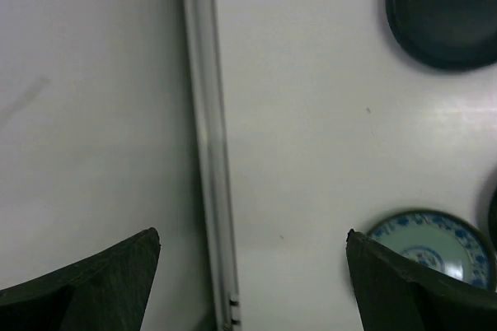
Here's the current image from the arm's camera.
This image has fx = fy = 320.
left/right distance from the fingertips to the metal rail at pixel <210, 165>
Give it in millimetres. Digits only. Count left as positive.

+69

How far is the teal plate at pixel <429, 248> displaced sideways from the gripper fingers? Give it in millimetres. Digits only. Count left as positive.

-188

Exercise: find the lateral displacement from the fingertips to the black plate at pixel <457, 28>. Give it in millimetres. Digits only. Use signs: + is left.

-193

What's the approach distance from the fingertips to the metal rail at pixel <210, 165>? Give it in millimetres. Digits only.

242

